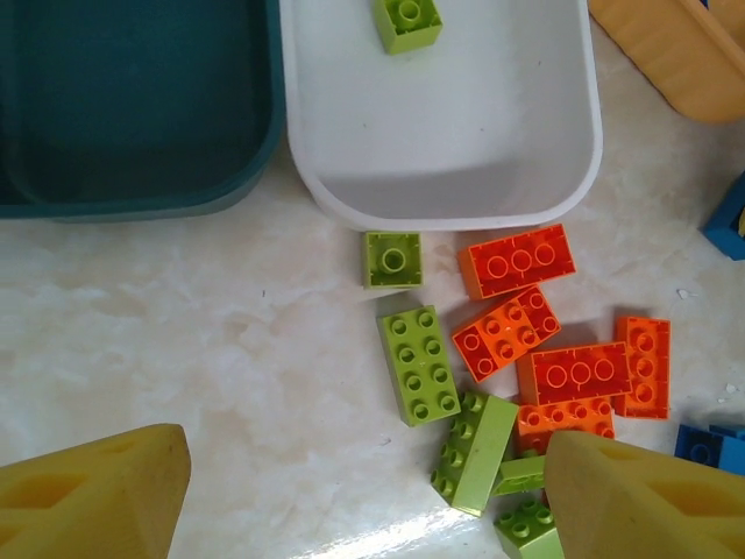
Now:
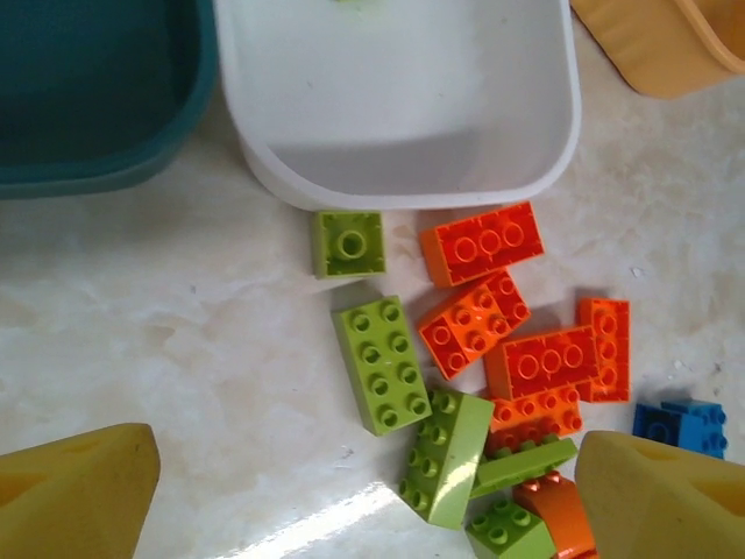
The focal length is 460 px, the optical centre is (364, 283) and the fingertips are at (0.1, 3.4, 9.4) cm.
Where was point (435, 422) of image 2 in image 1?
[465, 419]
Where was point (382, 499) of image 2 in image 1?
[415, 485]
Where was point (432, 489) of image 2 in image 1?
[457, 477]
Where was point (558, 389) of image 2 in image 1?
[587, 400]
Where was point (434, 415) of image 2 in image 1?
[463, 413]
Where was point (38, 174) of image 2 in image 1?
[155, 203]
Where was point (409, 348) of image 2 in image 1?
[441, 352]
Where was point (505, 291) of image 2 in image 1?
[535, 305]
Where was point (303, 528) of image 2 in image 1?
[344, 501]
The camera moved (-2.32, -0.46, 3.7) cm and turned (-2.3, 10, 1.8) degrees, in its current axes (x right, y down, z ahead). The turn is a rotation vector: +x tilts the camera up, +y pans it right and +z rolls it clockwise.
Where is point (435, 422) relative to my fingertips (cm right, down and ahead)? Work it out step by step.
In image 1: (465, 419)
Lens distortion: small
With the camera's turn undone = (465, 419) rotated by (2.3, -10, -1.8) degrees = (386, 394)
Parallax in x = 386 − 435 = -49 px
Pixels from centre = 386 − 364 = 22 px
Depth = (focal length × move right − pixels from centre × move ahead) / parallax = (460 × (-2.32) − 22 × 3.7) / (-49) = (-1067.2 − 81.4) / (-49) = -1148.6 / (-49) = 23.4 cm
Right of the camera = (x − centre x) × depth / focal length = (435 − 364) × 23.4 / 460 = 3.6 cm
Down from the camera = (y − centre y) × depth / focal length = (422 − 283) × 23.4 / 460 = 7.1 cm
From the fingertips = (right, down, depth) − fingertips = (3.6, 7.1, 23.4) − (0.1, 3.4, 9.4) = (3.5, 3.7, 14.0) cm
Between the fingers? no
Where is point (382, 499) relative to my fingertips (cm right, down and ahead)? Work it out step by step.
In image 1: (415, 485)
Lens distortion: small
With the camera's turn undone = (415, 485) rotated by (2.3, -10, -1.8) degrees = (340, 462)
Parallax in x = 340 − 382 = -42 px
Pixels from centre = 340 − 364 = -24 px
Depth = (focal length × move right − pixels from centre × move ahead) / parallax = (460 × (-2.32) − (-24) × 3.7) / (-42) = (-1067.2 − (-88.8)) / (-42) = -978.4 / (-42) = 23.3 cm
Right of the camera = (x − centre x) × depth / focal length = (382 − 364) × 23.3 / 460 = 0.9 cm
Down from the camera = (y − centre y) × depth / focal length = (499 − 283) × 23.3 / 460 = 10.9 cm
From the fingertips = (right, down, depth) − fingertips = (0.9, 10.9, 23.3) − (0.1, 3.4, 9.4) = (0.8, 7.5, 13.9) cm
Between the fingers? no
